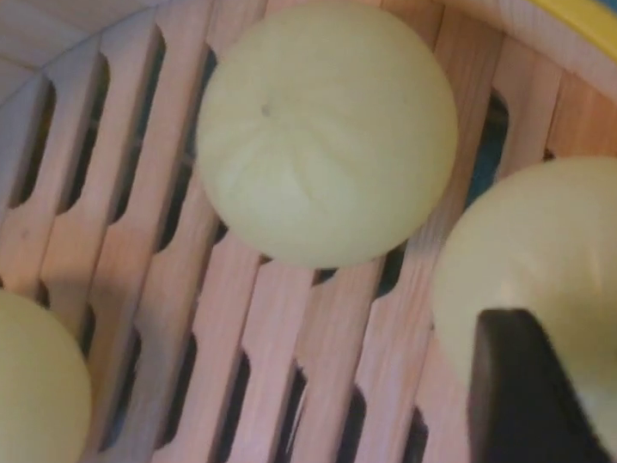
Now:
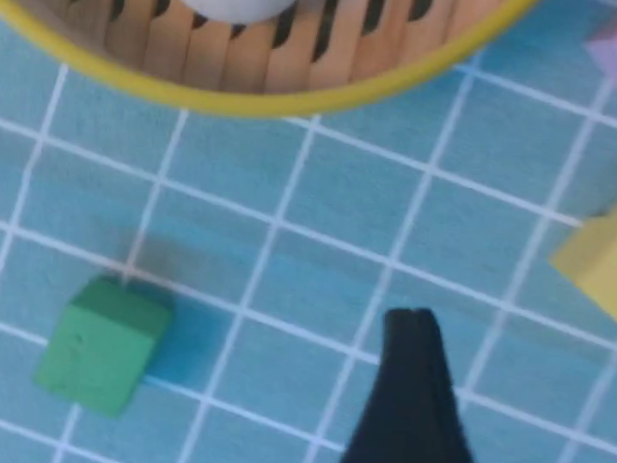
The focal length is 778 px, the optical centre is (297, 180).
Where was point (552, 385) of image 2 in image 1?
out of view
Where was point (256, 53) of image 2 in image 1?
out of view
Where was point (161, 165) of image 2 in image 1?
out of view
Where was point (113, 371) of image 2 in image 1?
out of view
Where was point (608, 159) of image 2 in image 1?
out of view
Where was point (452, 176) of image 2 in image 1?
out of view
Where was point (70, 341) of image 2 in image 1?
out of view
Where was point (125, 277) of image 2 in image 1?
out of view
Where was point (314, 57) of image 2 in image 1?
out of view
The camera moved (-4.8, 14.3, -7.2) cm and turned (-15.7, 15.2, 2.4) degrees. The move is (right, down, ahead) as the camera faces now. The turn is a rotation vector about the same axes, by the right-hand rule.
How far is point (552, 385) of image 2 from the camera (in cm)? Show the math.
Same point in image 1: out of view, so can't triangulate
Estimated depth ≈ 31.1 cm
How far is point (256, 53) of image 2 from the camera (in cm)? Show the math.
Same point in image 1: out of view, so can't triangulate
Estimated depth ≈ 26.9 cm
